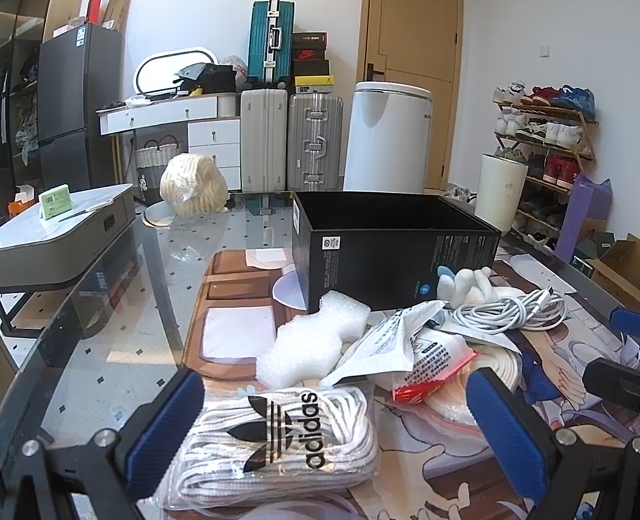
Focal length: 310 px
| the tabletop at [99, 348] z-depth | 20.6 cm |
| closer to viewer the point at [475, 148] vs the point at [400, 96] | the point at [400, 96] |
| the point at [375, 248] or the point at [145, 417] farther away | the point at [375, 248] |
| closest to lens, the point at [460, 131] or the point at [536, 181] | the point at [536, 181] |
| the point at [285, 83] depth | 179.5 cm |
